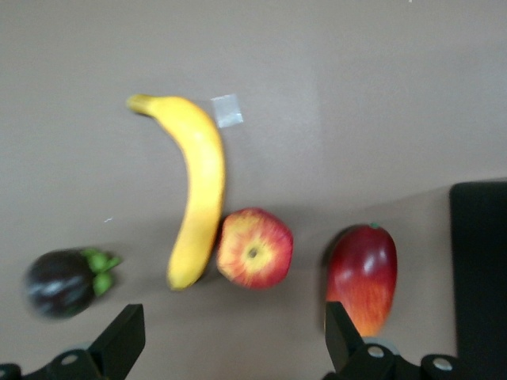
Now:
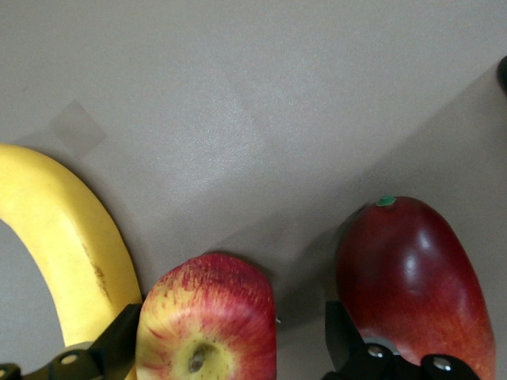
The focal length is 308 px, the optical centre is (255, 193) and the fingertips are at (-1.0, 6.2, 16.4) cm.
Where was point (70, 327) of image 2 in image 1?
[194, 214]
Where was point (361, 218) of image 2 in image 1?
[358, 228]
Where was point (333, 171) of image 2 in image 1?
[351, 199]
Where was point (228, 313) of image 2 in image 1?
[274, 232]
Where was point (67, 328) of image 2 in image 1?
[192, 214]
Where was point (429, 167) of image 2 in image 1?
[398, 220]
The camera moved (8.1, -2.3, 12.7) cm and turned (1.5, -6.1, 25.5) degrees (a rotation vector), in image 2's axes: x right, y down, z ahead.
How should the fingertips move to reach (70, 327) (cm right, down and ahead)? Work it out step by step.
Same point in image 1: (194, 214)
Lens distortion: small
Corrected for the turn = (194, 214) rotated by (-1.5, 6.1, -25.5) degrees = (243, 238)
Shift in x = 243 - 70 = 173 px
Pixels from centre = 243 - 255 = -12 px
Depth = (focal length · move right - pixels from centre · move ahead) / shift = (308 · 8.1 - (-12) · 12.7) / 173 = (2494.8 - (-152.4)) / 173 = 2647.2 / 173 = 15.3 cm
Right of the camera = (x - centre x) · depth / focal length = (70 - 255) · 15.3 / 308 = -9.2 cm
Down from the camera = (y - centre y) · depth / focal length = (327 - 193) · 15.3 / 308 = 6.7 cm
From the fingertips = (right, down, depth) - fingertips = (-9.2, 6.7, 15.3) - (-1.0, 6.2, 16.4) = (-8.2, 0.5, -1.1) cm
Between the fingers? no
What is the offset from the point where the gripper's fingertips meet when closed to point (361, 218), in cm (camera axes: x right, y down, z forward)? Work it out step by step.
Same point in image 1: (358, 228)
Lens distortion: small
Corrected for the turn = (358, 228) rotated by (-1.5, 6.1, -25.5) degrees = (402, 180)
Shift in x = 402 - 361 = 41 px
Pixels from centre = 402 - 255 = 147 px
Depth = (focal length · move right - pixels from centre · move ahead) / shift = (308 · 8.1 - 147 · 12.7) / 41 = (2494.8 - 1866.9) / 41 = 627.9 / 41 = 15.3 cm
Right of the camera = (x - centre x) · depth / focal length = (361 - 255) · 15.3 / 308 = 5.3 cm
Down from the camera = (y - centre y) · depth / focal length = (218 - 193) · 15.3 / 308 = 1.2 cm
From the fingertips = (right, down, depth) - fingertips = (5.3, 1.2, 15.3) - (-1.0, 6.2, 16.4) = (6.3, -5.0, -1.1) cm
Between the fingers? no
